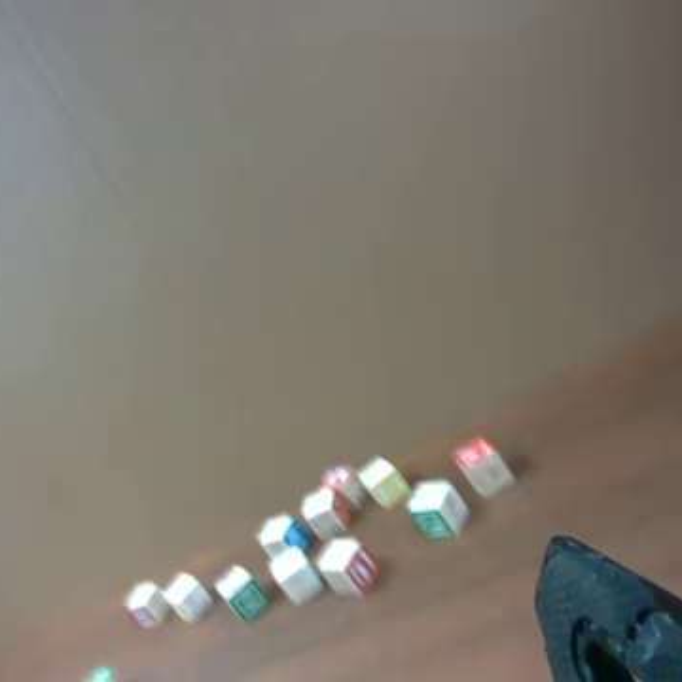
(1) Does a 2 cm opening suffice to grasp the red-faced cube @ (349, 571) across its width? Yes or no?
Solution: No
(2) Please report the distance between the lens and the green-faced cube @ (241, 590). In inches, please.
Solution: It's 21.4 in away.
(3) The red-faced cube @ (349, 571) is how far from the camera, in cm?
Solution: It's about 47.6 cm away.
